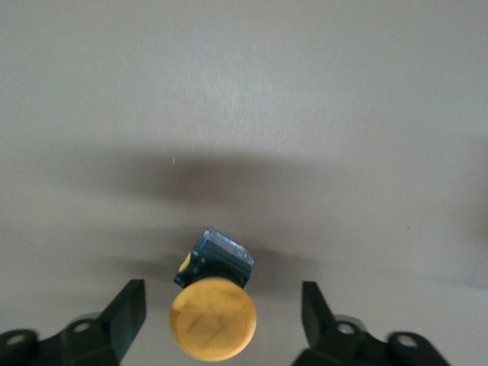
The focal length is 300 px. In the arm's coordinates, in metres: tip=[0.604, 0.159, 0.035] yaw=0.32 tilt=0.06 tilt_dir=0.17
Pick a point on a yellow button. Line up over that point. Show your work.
Yellow button: pixel (212, 317)
Spot straight below the gripper: (226, 291)
Offset right in the image ≈ -0.006 m
Offset up in the image ≈ 0.008 m (measured parallel to the ground, though from here the point appears below the landing spot)
Image right, in the arm's axes = (cos(yaw), sin(yaw)) = (cos(0.32), sin(0.32)) = (0.949, 0.315)
Image up, in the arm's axes = (-sin(yaw), cos(yaw)) = (-0.315, 0.949)
Move = offset right × image right + offset up × image up = -0.006 × (0.949, 0.315) + 0.008 × (-0.315, 0.949) = (-0.008, 0.006) m
New position = tip + move = (0.604, 0.159) + (-0.008, 0.006) = (0.596, 0.165) m
Length of the move = √((-0.008)² + 0.006²) = 0.010 m
Lined up to begin with (within 0.02 m)? 0.010 < 0.02, so yes
